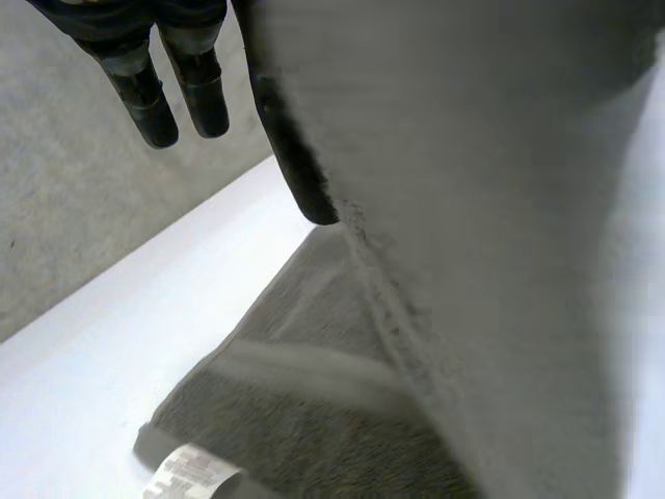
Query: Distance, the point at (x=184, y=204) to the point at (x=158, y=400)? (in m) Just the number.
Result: 0.424
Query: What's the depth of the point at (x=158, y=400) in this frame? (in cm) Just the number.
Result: 33.7
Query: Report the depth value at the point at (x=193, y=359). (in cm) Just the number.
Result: 36.4
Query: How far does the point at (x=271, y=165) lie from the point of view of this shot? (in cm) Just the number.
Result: 73.4
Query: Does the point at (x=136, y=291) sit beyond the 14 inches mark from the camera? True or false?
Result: true
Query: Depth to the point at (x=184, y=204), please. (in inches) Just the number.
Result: 27.2
